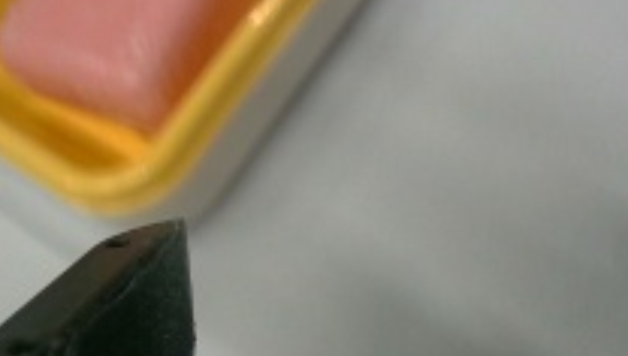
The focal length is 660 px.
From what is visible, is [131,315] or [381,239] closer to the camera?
[131,315]

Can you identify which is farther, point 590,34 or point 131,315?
point 590,34

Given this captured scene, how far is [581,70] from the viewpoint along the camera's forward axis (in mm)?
184

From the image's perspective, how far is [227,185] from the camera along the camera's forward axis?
7.68 inches

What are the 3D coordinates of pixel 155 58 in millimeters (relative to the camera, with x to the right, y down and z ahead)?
(-38, -28, 166)

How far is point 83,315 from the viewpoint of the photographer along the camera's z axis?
0.238 ft

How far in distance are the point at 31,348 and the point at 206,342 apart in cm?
11.4

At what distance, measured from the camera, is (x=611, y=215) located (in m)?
0.17

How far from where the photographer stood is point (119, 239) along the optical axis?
94 millimetres

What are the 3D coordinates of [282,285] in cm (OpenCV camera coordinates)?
(-0.8, 2.9, 17.9)

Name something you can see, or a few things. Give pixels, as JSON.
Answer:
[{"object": "dish", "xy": [104, 161]}]

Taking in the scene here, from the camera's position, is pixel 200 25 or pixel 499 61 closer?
pixel 200 25

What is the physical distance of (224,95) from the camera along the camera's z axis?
6.51 inches

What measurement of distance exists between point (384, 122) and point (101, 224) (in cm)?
8.8

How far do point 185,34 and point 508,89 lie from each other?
9.0 cm

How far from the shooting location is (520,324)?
6.28 inches

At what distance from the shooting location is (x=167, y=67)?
0.17 metres

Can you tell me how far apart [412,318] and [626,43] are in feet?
0.33
